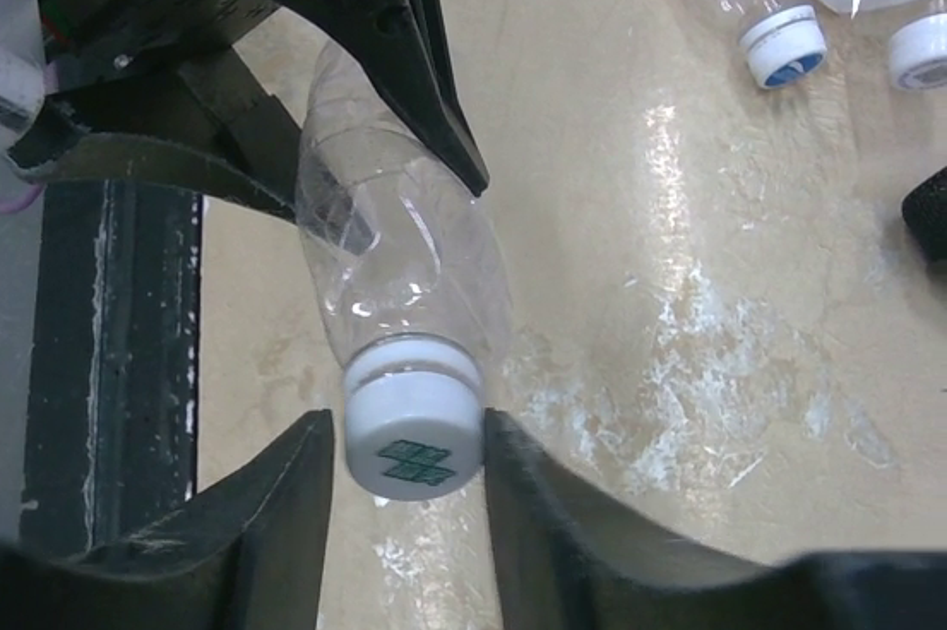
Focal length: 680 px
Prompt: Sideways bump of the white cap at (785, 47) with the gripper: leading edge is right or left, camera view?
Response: right

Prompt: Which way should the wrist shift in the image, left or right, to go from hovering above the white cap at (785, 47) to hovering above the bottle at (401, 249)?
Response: left

